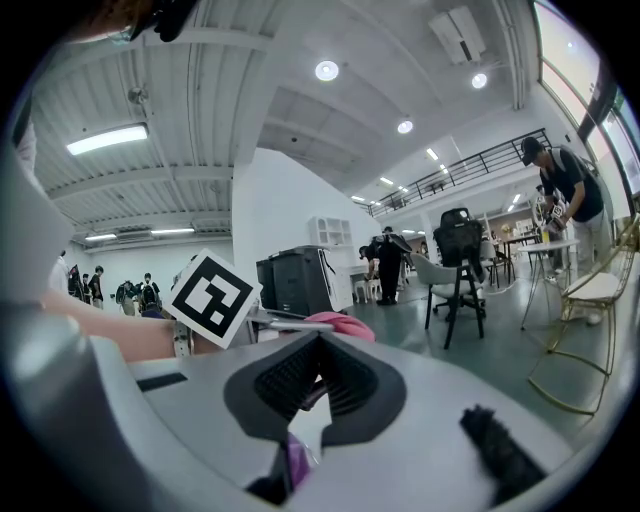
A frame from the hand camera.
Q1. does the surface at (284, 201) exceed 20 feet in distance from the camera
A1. nope

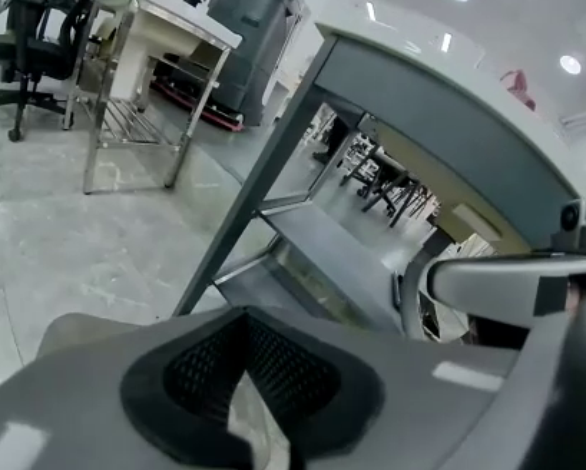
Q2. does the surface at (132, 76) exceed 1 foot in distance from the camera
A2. yep

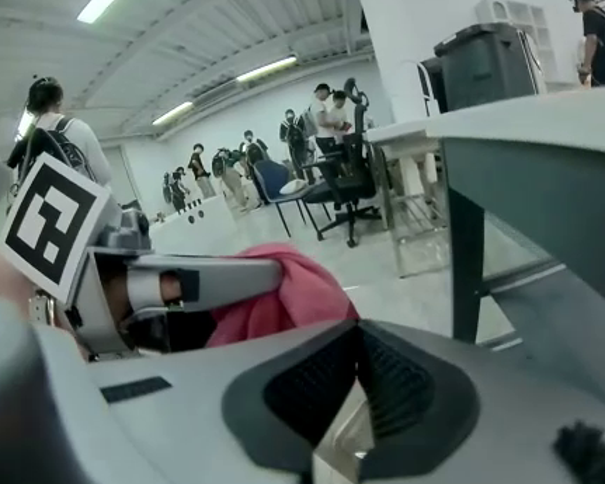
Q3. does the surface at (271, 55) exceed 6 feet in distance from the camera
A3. yep

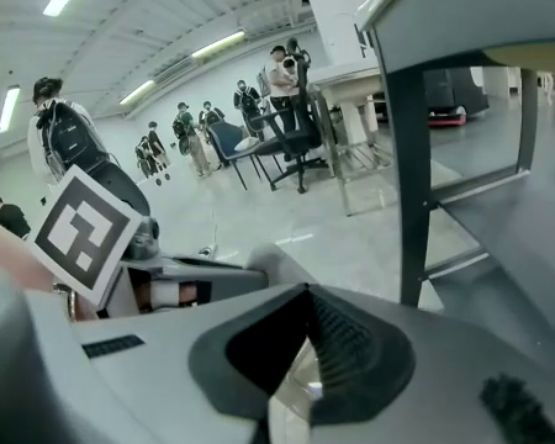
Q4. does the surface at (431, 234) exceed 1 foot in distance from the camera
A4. yep

